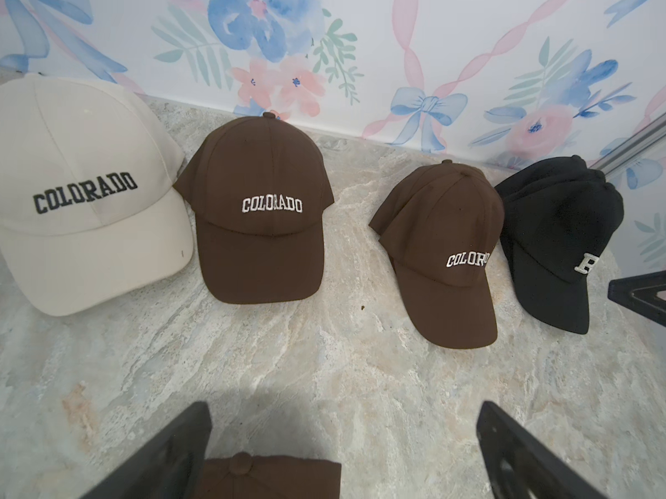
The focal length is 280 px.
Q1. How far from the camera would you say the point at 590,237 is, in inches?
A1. 17.1

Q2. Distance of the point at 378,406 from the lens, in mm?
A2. 331

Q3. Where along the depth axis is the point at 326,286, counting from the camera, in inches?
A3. 15.0

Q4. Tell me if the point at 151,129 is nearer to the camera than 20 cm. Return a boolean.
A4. False

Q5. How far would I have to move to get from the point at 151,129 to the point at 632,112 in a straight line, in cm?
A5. 85.9

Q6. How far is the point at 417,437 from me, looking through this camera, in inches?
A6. 12.9

